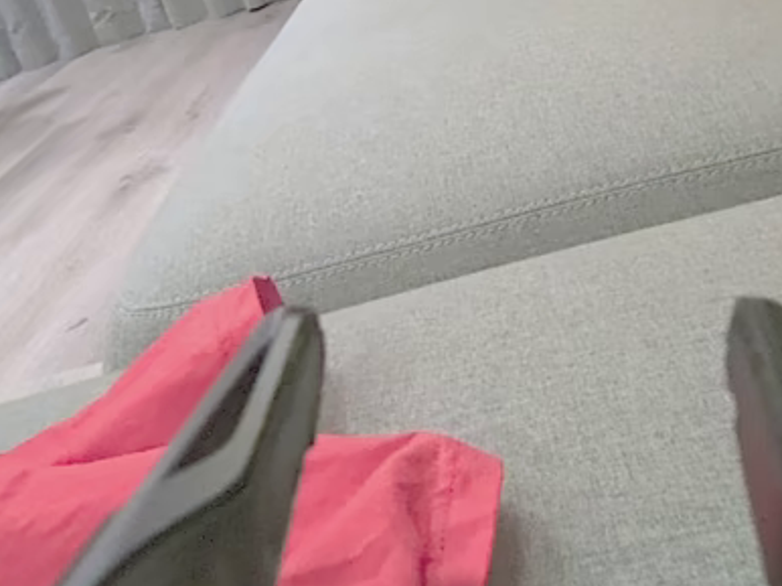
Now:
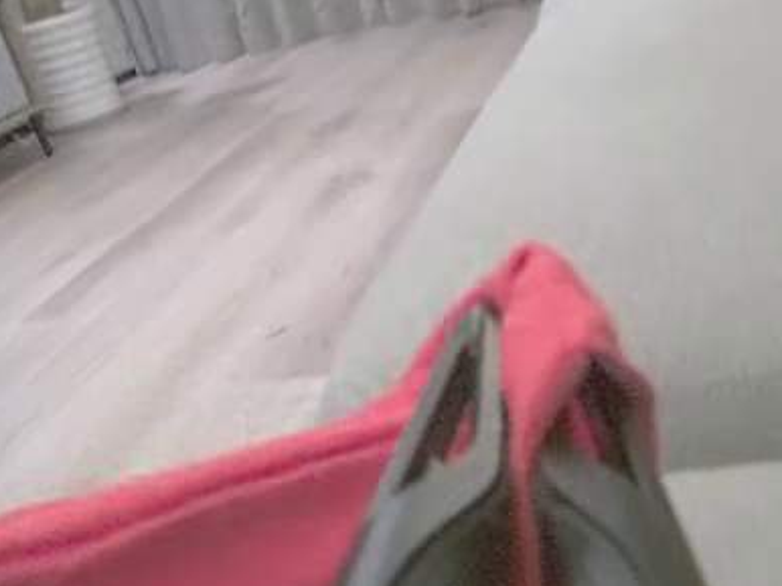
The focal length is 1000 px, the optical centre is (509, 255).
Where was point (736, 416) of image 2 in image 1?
[476, 254]
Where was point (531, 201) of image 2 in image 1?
[296, 118]
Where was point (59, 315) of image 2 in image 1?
out of view
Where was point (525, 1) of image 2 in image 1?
out of view
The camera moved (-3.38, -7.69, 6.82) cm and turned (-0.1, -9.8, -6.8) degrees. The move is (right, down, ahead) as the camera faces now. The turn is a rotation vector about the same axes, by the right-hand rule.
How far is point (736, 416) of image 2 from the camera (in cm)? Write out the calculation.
Same point in image 1: (476, 254)
Lens distortion: small
Corrected for the turn = (476, 254) rotated by (0.1, 9.8, 6.8) degrees = (648, 259)
Shift in y = 259 - 416 = -157 px
Pixels from centre = 259 - 255 = 4 px
Depth = (focal length * move down - pixels from centre * move ahead) / shift = (1000 * (-7.69) - 4 * 6.82) / (-157) = (-7690 - 27.28) / (-157) = -7717.28 / (-157) = 49.2 cm
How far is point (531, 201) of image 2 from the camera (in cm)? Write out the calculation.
Same point in image 1: (296, 118)
Lens distortion: small
Corrected for the turn = (296, 118) rotated by (0.1, 9.8, 6.8) degrees = (487, 105)
Shift in y = 105 - 201 = -96 px
Pixels from centre = 105 - 255 = -150 px
Depth = (focal length * move down - pixels from centre * move ahead) / shift = (1000 * (-7.69) - (-150) * 6.82) / (-96) = (-7690 - (-1023)) / (-96) = -6667 / (-96) = 69.4 cm
